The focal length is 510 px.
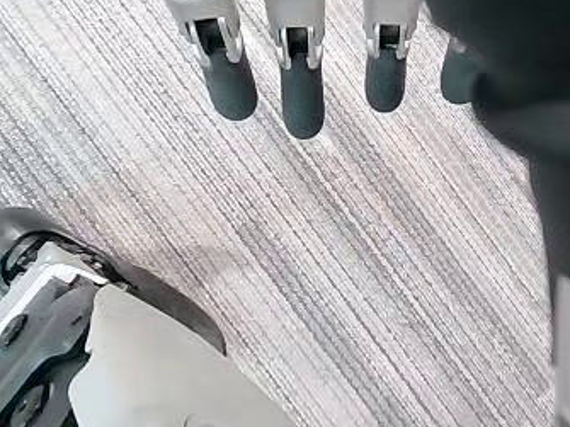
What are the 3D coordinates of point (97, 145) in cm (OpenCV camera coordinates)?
(-15.6, -5.9, 45.4)

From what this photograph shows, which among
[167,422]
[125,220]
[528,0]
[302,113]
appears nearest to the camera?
[528,0]

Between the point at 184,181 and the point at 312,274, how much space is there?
0.458ft

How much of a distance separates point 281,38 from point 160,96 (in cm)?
33.9

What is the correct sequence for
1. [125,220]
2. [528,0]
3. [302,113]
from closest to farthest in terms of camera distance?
[528,0] → [302,113] → [125,220]

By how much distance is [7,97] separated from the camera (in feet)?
1.469

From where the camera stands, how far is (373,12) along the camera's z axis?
137mm

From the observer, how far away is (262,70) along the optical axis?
489 millimetres

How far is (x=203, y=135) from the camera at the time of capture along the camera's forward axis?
0.471 m

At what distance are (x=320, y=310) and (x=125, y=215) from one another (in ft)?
0.610

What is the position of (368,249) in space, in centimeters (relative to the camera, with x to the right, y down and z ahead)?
(7.9, 3.3, 47.5)

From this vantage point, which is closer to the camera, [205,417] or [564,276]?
[564,276]

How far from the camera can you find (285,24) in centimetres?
15.0

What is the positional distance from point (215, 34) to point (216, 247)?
12.85 inches

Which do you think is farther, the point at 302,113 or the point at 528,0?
the point at 302,113

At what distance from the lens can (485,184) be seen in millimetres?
512

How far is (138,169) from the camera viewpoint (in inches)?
17.98

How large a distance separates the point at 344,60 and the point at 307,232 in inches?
6.97

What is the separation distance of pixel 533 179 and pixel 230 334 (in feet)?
1.306

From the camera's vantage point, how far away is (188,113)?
18.60 inches

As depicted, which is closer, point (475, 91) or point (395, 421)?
point (475, 91)

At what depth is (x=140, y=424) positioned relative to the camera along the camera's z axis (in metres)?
0.110

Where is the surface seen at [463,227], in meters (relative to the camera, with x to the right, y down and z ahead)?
(0.179, 0.013, 0.498)
